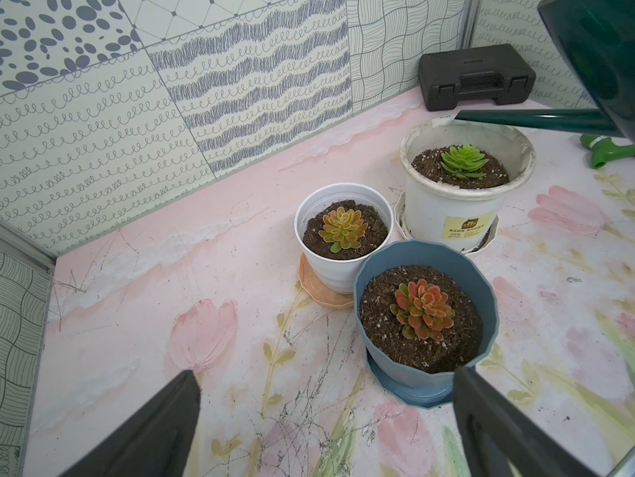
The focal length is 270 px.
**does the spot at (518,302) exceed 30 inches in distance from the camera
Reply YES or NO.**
NO

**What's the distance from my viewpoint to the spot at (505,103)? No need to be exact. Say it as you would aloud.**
twenty-five inches

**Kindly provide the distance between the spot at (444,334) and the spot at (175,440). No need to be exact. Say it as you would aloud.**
ten inches

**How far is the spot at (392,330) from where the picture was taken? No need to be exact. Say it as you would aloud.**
eleven inches

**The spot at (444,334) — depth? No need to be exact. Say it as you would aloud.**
eleven inches

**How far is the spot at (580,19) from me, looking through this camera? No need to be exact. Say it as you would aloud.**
eight inches

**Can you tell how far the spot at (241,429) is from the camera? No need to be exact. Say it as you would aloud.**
thirteen inches

